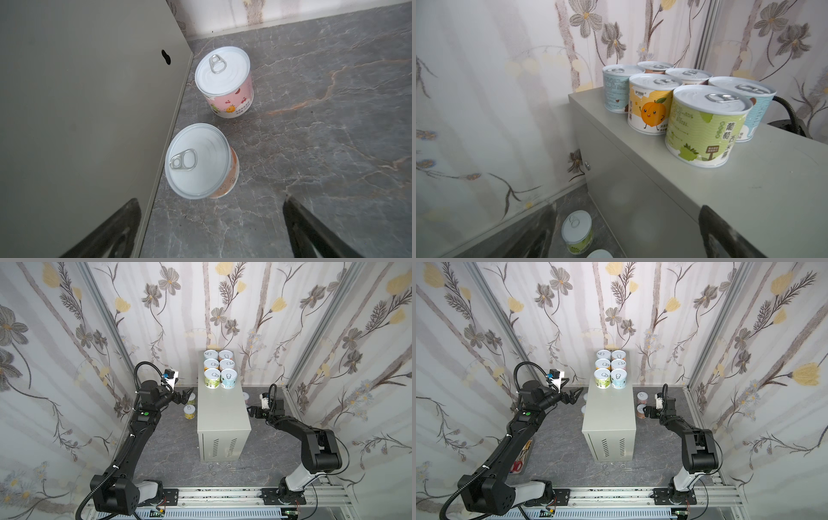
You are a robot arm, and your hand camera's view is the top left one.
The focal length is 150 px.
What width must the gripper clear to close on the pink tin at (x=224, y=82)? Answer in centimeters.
7 centimeters
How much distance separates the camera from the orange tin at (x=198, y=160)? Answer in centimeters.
16 centimeters
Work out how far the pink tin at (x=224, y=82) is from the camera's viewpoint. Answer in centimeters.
19 centimeters
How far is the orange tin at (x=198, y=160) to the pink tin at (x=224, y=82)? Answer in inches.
4 inches
